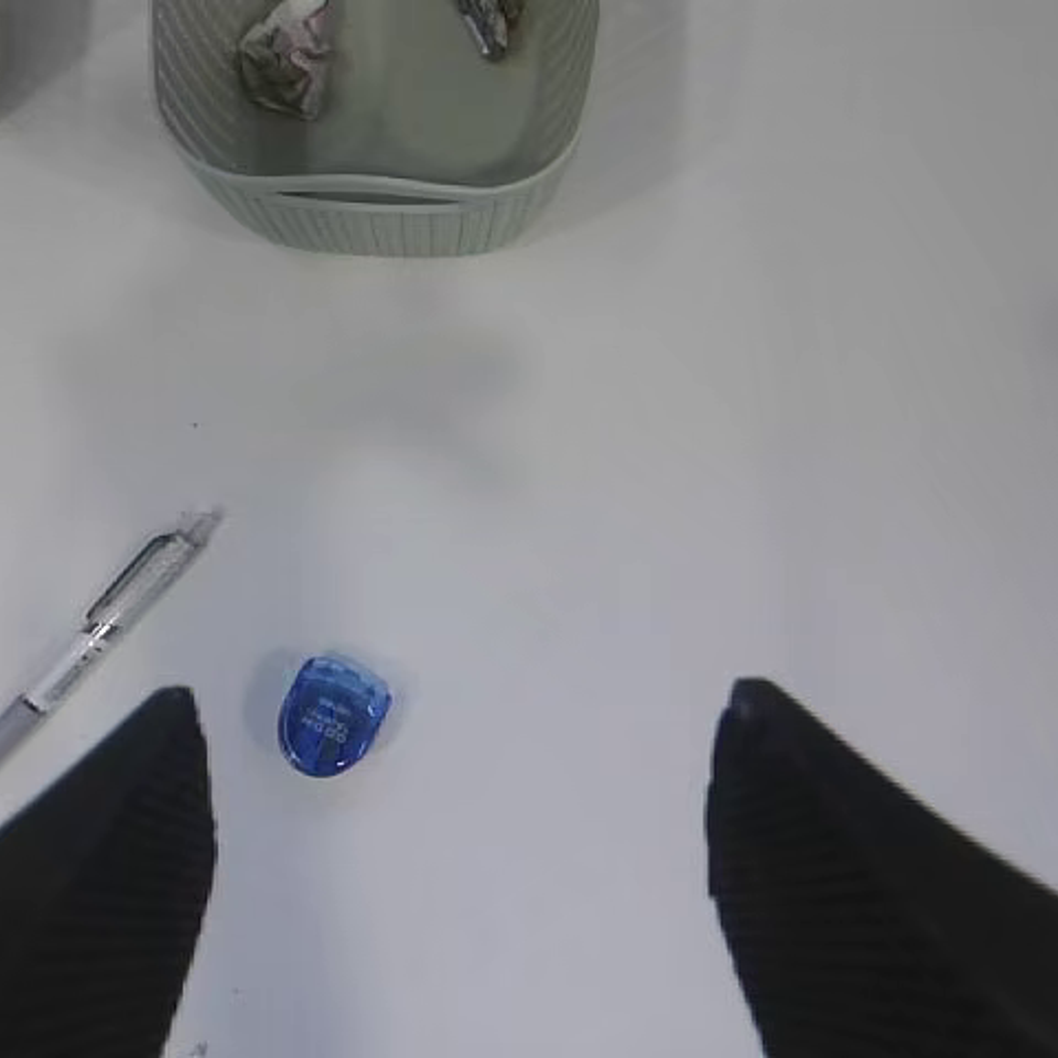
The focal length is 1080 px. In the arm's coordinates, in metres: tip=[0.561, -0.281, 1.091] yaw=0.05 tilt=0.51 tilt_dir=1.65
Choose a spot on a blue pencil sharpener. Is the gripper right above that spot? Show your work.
Blue pencil sharpener: at (338, 699)
Where the gripper would land: (451, 617)
Offset right in the picture ≈ -0.042 m
Offset up in the picture ≈ -0.029 m
Picture right, in the arm's axes = (cos(yaw), sin(yaw)) = (cos(0.05), sin(0.05)) = (0.999, 0.050)
Picture up, in the arm's axes = (-sin(yaw), cos(yaw)) = (-0.050, 0.999)
Move = offset right × picture right + offset up × picture up = -0.042 × (0.999, 0.050) + (-0.029) × (-0.050, 0.999) = (-0.041, -0.031) m
Goal = tip + move = (0.561, -0.281) + (-0.041, -0.031) = (0.520, -0.312) m
Distance to move = √((-0.041)² + (-0.031)²) = 0.051 m
Lined up (within 0.02 m)? 0.051 ≥ 0.02, so no
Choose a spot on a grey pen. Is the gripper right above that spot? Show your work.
Grey pen: at (166, 556)
Where the gripper would land: (451, 617)
Offset right in the picture ≈ -0.110 m
Offset up in the picture ≈ 0.025 m
Picture right, in the arm's axes = (cos(yaw), sin(yaw)) = (cos(0.05), sin(0.05)) = (0.999, 0.050)
Picture up, in the arm's axes = (-sin(yaw), cos(yaw)) = (-0.050, 0.999)
Move = offset right × picture right + offset up × picture up = -0.110 × (0.999, 0.050) + 0.025 × (-0.050, 0.999) = (-0.111, 0.019) m
Goal = tip + move = (0.561, -0.281) + (-0.111, 0.019) = (0.450, -0.262) m
Distance to move = √((-0.111)² + 0.019²) = 0.113 m
Lined up (within 0.02 m)? 0.113 ≥ 0.02, so no
